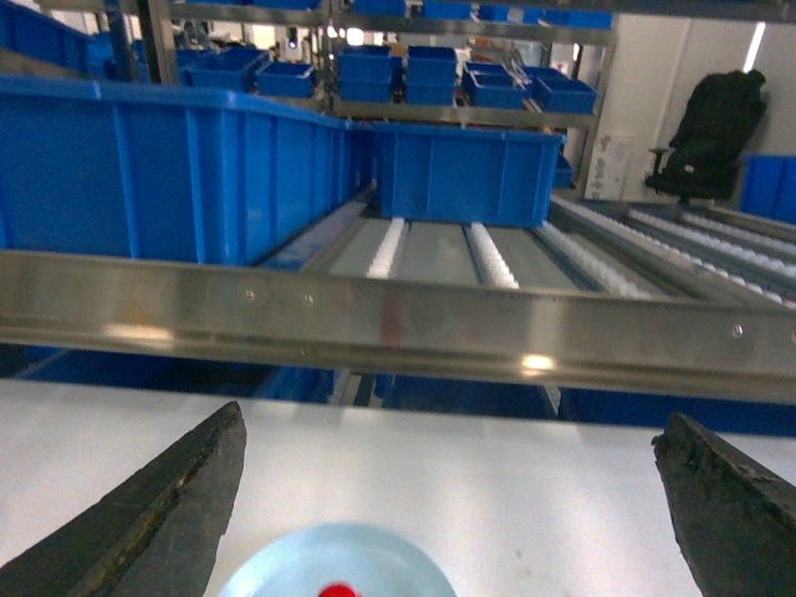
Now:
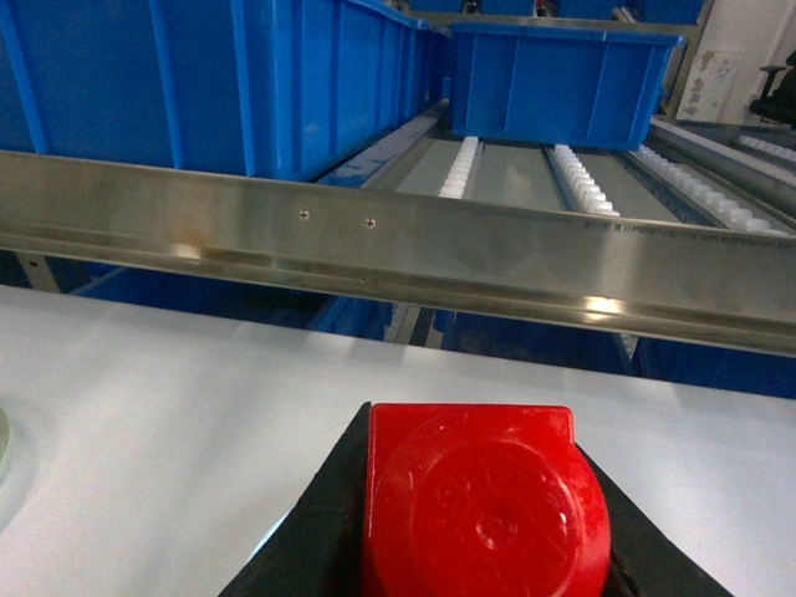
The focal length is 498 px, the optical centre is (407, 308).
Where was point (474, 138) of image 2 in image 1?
[400, 220]
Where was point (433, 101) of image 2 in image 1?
[363, 186]
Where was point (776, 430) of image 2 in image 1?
hidden
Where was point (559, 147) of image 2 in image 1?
[474, 226]
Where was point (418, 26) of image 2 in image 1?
[346, 128]
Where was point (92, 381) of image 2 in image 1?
[41, 460]
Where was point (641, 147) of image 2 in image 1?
[544, 223]
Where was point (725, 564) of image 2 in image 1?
[621, 573]
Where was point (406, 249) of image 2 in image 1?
[339, 321]
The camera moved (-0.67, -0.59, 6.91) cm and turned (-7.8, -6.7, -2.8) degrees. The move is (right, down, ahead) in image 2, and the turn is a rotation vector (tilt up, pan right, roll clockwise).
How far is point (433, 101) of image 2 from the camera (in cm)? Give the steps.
In image 1: (363, 186)
Lens distortion: small
Without the rotation = (363, 186) rotated by (7.8, 6.7, 2.8) degrees = (429, 111)
Shift in y = 111 - 101 = 10 px
Pixels from centre = 111 - 308 = -197 px
Depth = (focal length × move down - pixels from centre × move ahead) / shift = (498 × (-0.59) - (-197) × 6.91) / 10 = (-293.82 - (-1361.27)) / 10 = 1067.45 / 10 = 106.7 cm
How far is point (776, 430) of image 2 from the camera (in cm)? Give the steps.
In image 1: hidden, so can't triangulate
Depth by eye ≈ 45.1 cm
